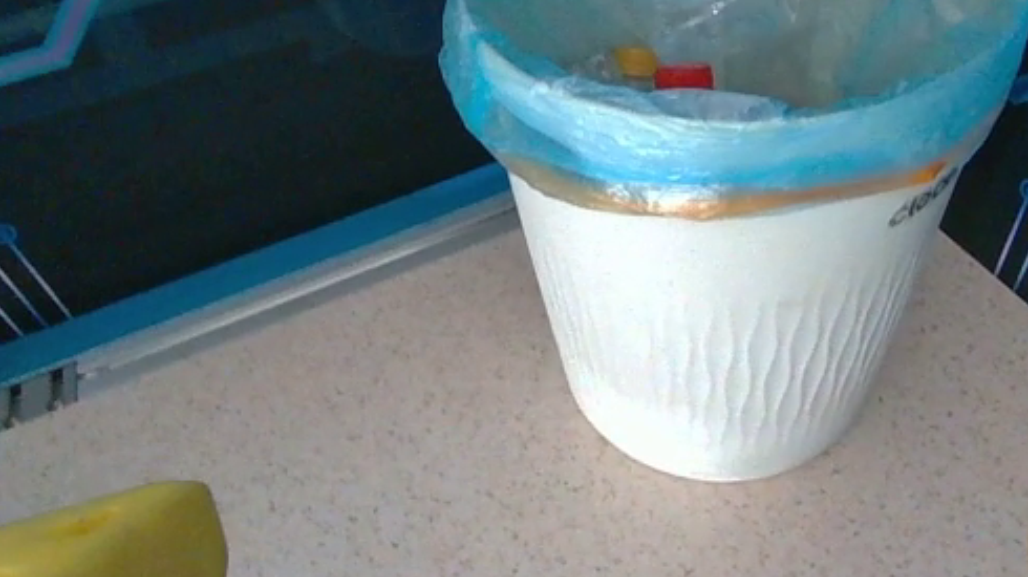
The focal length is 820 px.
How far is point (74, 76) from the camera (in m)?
0.559
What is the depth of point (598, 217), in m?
0.347
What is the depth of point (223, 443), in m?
0.559
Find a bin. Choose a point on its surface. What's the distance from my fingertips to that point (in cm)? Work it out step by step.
Where the fingertips would meet: pixel (625, 521), depth ≈ 9.3 cm
Bin: pixel (729, 261), depth ≈ 34.7 cm
Ahead = object depth − fingertip depth = 34.7 − 9.3 = 25.4 cm
Right of the fingertips ≈ 4.7 cm
Down from the fingertips ≈ -1.6 cm
Total distance = √(ahead² + right² + down²) = √(25.4² + 4.7² + (-1.6)²) = 25.9 cm
